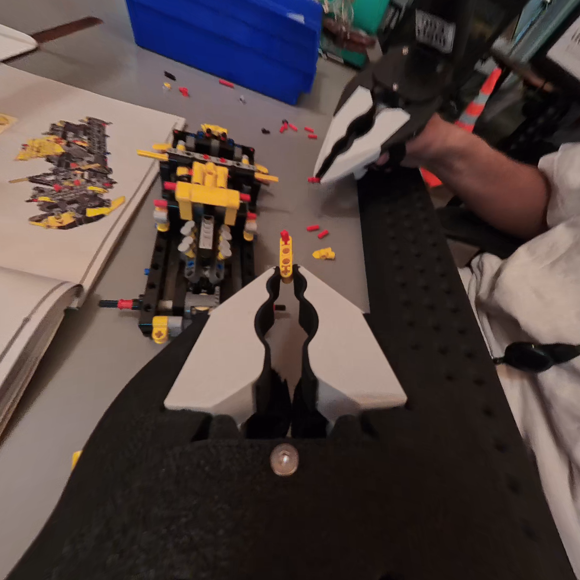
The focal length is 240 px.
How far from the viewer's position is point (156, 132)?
0.924 feet

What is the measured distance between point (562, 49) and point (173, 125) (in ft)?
2.616

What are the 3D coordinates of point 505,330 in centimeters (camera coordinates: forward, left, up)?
(27.9, -24.7, -4.7)

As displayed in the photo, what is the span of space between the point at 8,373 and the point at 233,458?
0.151m

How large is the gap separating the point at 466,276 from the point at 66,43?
2.192 feet

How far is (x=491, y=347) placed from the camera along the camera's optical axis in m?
0.283

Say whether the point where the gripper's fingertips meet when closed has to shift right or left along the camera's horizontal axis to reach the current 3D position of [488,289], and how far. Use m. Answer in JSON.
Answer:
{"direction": "right", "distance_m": 0.259}

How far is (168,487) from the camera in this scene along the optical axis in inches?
1.80

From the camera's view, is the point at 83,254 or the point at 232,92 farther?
the point at 232,92

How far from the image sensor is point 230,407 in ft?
0.212

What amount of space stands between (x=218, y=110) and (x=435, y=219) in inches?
13.25

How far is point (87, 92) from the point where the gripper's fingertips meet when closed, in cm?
34.8

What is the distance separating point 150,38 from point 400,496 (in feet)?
1.932

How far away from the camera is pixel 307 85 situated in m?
0.398

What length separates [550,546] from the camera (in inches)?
5.61

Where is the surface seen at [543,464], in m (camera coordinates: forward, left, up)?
(0.226, -0.236, -0.163)

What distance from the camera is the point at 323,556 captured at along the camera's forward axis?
0.126 feet

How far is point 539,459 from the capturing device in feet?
0.758

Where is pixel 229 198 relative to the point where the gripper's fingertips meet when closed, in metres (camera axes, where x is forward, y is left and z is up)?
(0.015, 0.042, 0.049)

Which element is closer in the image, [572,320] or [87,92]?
[572,320]

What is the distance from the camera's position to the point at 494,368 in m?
0.203

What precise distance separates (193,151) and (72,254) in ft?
0.506

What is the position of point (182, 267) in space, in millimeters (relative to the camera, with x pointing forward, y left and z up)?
(187, 83, 18)

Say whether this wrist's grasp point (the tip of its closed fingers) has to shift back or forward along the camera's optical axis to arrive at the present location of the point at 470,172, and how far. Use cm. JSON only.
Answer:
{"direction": "forward", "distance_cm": 17.1}

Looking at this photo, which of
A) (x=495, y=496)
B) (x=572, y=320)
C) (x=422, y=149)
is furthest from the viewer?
(x=422, y=149)

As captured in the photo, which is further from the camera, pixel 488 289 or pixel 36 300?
pixel 488 289

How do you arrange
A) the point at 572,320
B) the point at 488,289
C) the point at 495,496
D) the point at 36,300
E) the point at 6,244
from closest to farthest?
the point at 495,496 → the point at 36,300 → the point at 6,244 → the point at 572,320 → the point at 488,289
